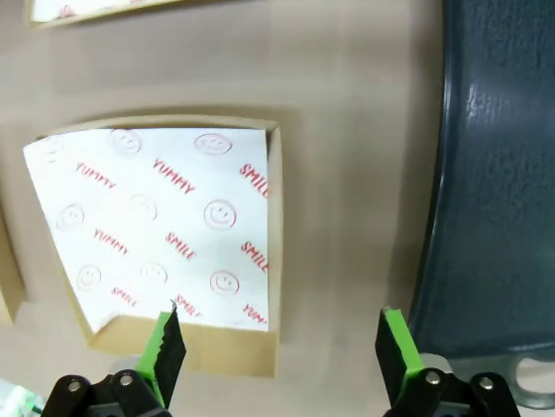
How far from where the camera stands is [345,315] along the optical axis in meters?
0.205

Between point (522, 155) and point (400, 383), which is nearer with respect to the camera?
point (400, 383)

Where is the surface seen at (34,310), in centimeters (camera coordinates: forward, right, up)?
(24.1, -20.1, -8.2)

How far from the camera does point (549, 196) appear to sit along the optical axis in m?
0.161

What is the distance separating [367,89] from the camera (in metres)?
0.160

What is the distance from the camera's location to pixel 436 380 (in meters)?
0.093

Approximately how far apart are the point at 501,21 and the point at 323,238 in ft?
0.485

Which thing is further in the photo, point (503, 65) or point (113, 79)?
point (113, 79)

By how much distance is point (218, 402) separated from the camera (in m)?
0.248

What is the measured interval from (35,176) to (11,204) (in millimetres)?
83

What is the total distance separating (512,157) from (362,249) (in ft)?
0.315

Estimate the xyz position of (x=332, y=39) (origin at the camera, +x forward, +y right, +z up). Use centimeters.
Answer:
(15.4, 2.6, 7.9)

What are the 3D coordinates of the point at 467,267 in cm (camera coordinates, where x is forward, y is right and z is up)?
(18.2, 10.7, -3.3)

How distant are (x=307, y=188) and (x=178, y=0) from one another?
11.6cm

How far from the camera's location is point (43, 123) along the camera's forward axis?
18.4 cm

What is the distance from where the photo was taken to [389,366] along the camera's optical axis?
11.2 cm

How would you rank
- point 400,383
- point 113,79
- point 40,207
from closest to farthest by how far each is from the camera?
point 400,383 → point 113,79 → point 40,207

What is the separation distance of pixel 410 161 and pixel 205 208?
109mm

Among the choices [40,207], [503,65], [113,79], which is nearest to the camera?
[503,65]

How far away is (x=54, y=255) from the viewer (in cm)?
21.8

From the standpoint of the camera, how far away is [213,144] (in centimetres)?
17.0

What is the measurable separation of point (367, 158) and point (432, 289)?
8.5 cm

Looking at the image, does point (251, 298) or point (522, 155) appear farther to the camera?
point (251, 298)
